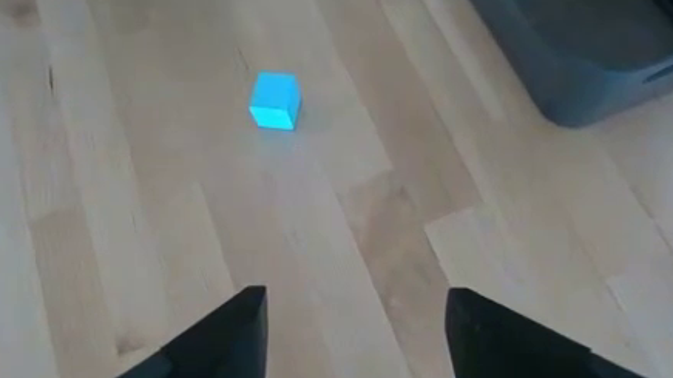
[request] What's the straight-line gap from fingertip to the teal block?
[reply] 28.6 cm.
